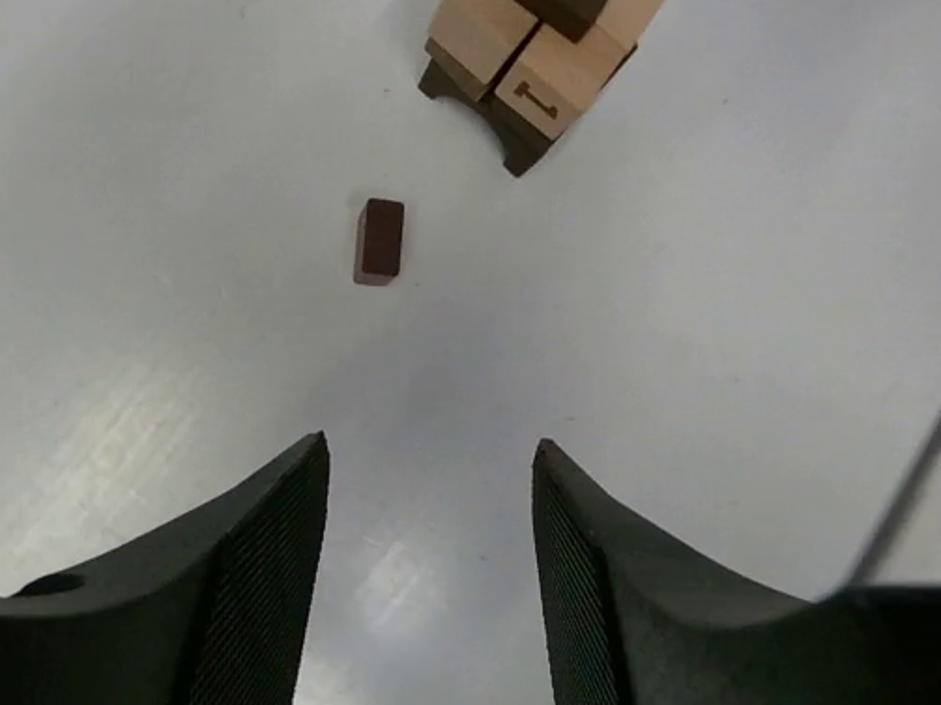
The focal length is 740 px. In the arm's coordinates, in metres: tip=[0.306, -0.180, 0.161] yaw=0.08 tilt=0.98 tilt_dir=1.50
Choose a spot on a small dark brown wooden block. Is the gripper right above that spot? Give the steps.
Small dark brown wooden block: at (380, 221)
Spot straight below the gripper: (363, 437)
Offset right in the image ≈ 0.003 m
Offset up in the image ≈ 0.083 m
Image right, in the arm's axes = (cos(yaw), sin(yaw)) = (cos(0.08), sin(0.08)) = (0.997, 0.080)
Image up, in the arm's axes = (-sin(yaw), cos(yaw)) = (-0.080, 0.997)
Move = offset right × image right + offset up × image up = 0.003 × (0.997, 0.080) + 0.083 × (-0.080, 0.997) = (-0.004, 0.083) m
Goal = tip + move = (0.306, -0.180) + (-0.004, 0.083) = (0.302, -0.097) m
Length of the move = √((-0.004)² + 0.083²) = 0.083 m
Lined up (within 0.02 m)? 0.083 ≥ 0.02, so no
